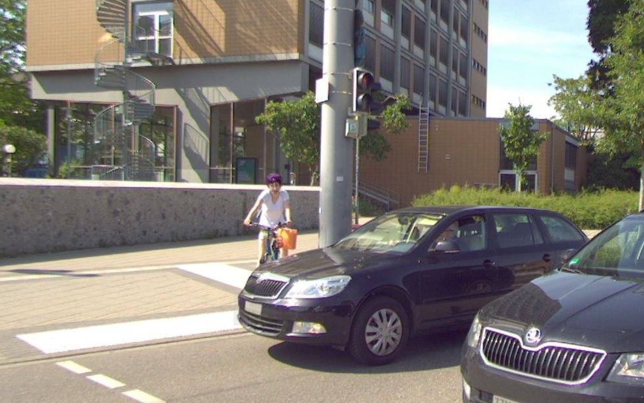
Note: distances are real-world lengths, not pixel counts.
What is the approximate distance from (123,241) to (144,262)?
10.3 feet

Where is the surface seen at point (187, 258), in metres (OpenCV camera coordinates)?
(-2.52, 1.06, 13.06)

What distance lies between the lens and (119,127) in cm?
3684

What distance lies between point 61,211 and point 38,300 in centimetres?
527

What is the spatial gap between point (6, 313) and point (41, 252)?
5.57 metres

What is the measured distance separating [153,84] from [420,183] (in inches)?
611

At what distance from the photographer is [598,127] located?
1374cm

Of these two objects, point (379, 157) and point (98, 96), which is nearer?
point (379, 157)

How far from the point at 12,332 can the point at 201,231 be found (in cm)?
961

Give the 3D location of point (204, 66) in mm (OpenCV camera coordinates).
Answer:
(-6070, -6897, 35950)

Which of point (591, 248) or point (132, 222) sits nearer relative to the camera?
point (591, 248)

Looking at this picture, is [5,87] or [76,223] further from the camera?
[5,87]

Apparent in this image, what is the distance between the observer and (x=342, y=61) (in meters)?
8.91

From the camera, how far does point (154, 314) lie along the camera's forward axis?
8.36 m

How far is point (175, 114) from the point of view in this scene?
36.8 m

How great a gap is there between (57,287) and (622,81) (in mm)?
10661

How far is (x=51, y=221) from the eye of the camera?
13.9m

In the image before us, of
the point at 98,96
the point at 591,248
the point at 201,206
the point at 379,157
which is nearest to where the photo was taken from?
the point at 591,248

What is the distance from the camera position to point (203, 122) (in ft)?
118

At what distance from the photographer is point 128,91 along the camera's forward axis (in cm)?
3812

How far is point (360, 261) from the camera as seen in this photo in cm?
611

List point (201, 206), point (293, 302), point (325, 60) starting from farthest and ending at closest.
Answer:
point (201, 206) → point (325, 60) → point (293, 302)

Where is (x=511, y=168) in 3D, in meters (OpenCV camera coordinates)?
(10.02, -1.72, 33.26)
